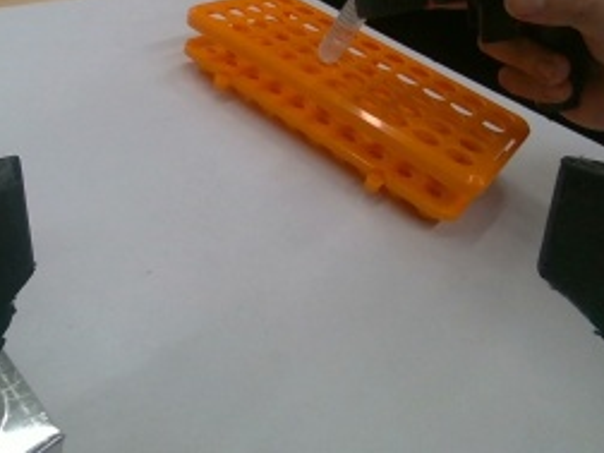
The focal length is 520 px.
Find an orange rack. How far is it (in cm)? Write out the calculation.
Pixel: (403, 123)
Edge pixels: (191, 14), (491, 179)
Apparent size = sqrt((491 - 191)^2 + (179 - 14)^2) = 342 px
Physical size ≈ 23.7 cm
Depth = focal length * physical size / apparent size = 520 * 23.7 / 342 = 36.0 cm
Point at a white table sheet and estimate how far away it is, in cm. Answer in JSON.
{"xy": [257, 315], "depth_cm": 25.0}
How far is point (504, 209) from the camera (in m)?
0.369
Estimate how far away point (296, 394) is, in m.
0.223
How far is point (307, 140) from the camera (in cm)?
37.8
